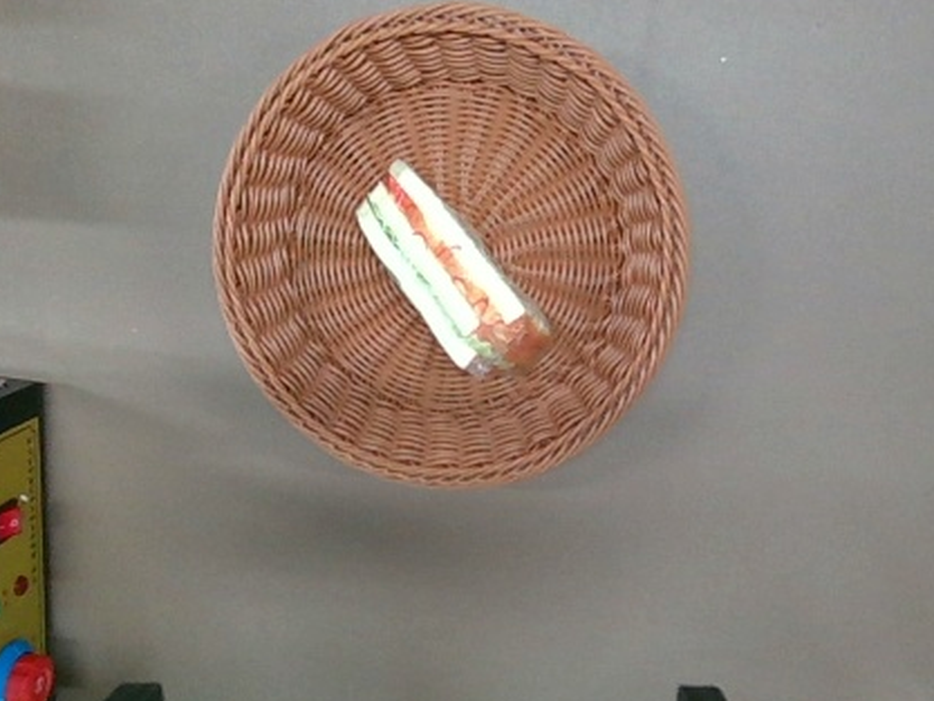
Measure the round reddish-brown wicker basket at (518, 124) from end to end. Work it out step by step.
Real size: about 29.4 cm
Edges: (450, 3), (450, 484)
Apparent size = 484 - 3 = 481 px
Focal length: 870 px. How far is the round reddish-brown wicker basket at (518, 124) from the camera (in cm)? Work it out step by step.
Distance from the camera = focal length * real size / apparent size = 870 * 29.4 / 481 = 53.2 cm
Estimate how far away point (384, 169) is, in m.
0.570
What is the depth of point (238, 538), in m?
0.644
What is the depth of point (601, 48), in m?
0.554
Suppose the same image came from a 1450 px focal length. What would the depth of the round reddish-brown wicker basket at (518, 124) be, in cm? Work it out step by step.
Distance from the camera = focal length * real size / apparent size = 1450 * 29.4 / 481 = 88.6 cm
